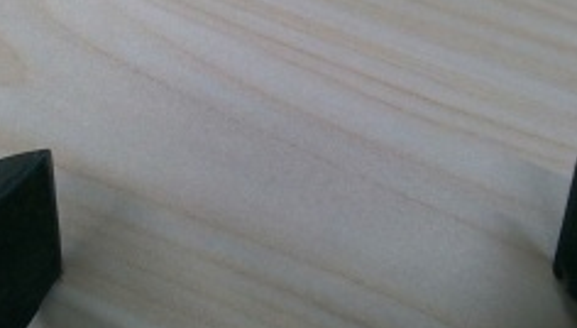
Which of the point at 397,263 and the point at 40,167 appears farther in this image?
the point at 397,263

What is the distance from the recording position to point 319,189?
4.22 inches

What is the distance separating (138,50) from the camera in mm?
119

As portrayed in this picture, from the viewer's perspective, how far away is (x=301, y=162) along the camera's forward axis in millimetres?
109

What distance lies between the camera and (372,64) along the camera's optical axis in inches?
4.72

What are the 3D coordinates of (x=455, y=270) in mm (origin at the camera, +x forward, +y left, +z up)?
(102, -31, -20)

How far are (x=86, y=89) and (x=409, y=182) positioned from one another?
7.2cm

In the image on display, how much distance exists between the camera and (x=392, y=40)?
4.85 inches

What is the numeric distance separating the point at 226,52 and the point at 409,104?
0.04 metres

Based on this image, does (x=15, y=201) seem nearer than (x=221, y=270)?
Yes

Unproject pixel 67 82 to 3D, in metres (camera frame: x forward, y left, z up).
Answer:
(0.114, 0.049, 0.018)

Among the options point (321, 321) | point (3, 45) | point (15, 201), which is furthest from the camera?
point (3, 45)

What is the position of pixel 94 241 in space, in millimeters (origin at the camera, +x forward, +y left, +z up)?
(101, 37, -15)

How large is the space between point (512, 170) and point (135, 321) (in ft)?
0.26

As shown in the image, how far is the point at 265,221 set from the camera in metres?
0.10

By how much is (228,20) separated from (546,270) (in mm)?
84

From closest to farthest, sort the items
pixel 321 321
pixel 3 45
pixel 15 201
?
1. pixel 15 201
2. pixel 321 321
3. pixel 3 45

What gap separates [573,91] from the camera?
4.70 inches

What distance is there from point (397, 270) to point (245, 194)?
32 mm

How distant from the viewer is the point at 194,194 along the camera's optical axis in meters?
0.11

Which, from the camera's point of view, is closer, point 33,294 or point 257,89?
point 33,294

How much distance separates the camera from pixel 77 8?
0.12 meters

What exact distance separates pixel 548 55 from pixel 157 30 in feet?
0.29
